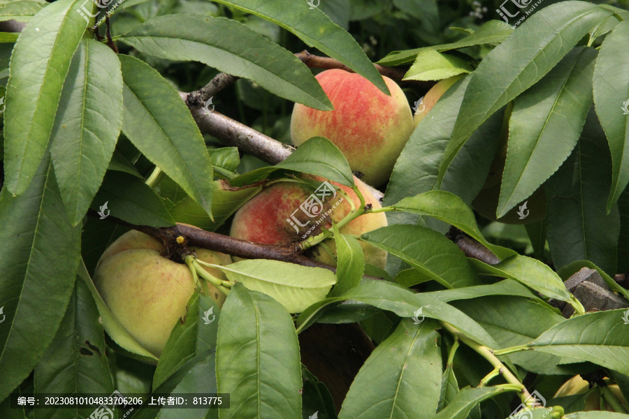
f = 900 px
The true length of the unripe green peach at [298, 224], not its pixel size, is 0.080 meters.
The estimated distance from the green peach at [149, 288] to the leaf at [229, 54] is 0.121 meters.
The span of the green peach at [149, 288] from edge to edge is 0.064 meters.
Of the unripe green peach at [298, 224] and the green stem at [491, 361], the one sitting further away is the unripe green peach.
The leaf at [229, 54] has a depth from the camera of 0.424 meters.
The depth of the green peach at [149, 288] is 0.444 meters.
